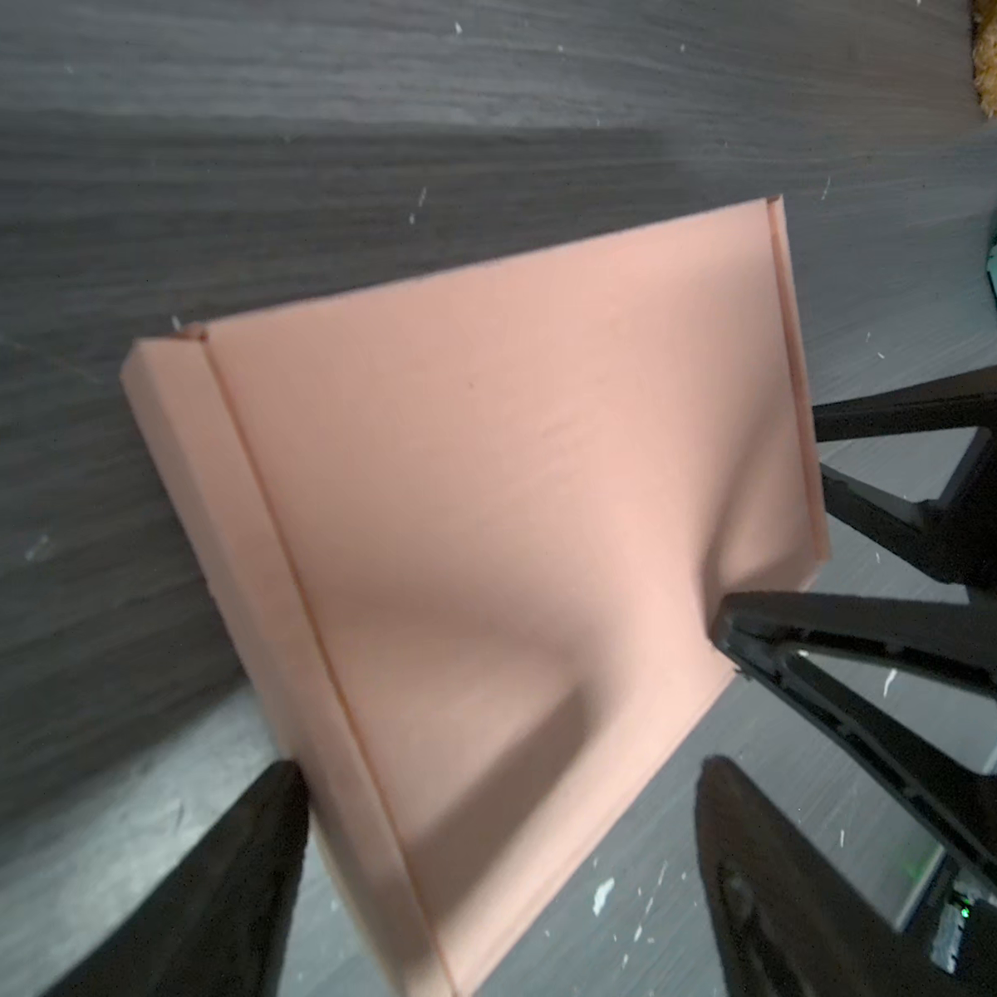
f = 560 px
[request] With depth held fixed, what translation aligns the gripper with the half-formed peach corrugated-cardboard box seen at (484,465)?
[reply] Left: 0.001 m / up: 0.048 m
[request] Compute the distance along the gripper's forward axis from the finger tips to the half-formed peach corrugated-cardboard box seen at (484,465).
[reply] 0.022 m
